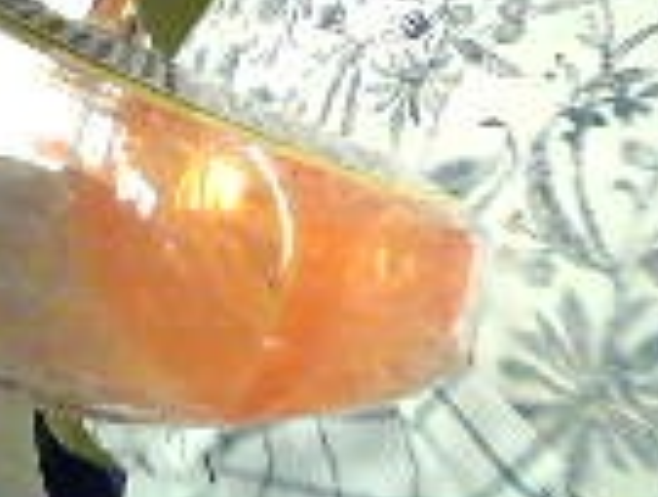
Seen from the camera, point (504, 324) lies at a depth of 177 mm.
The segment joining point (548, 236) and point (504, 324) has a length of 51 mm.
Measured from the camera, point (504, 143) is 184 mm away.
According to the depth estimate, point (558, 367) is 156 mm from the camera.
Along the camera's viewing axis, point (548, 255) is 164 mm out.
